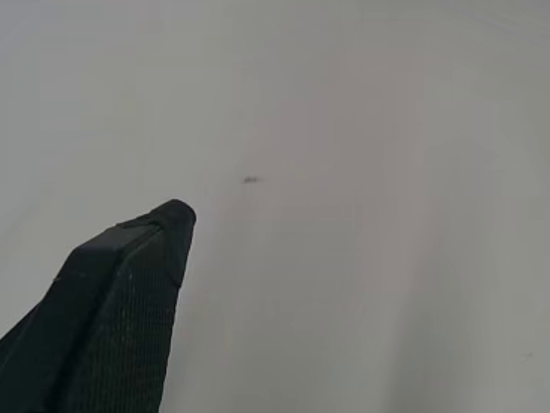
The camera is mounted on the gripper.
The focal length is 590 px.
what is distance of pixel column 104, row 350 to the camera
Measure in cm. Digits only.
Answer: 7.0
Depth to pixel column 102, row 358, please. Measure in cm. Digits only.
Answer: 7.0
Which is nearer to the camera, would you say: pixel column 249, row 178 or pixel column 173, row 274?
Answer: pixel column 173, row 274
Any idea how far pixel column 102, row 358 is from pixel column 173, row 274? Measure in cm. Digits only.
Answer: 2.7
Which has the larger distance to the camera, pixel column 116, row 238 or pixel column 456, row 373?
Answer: pixel column 456, row 373
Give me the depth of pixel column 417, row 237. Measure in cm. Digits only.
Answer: 21.0
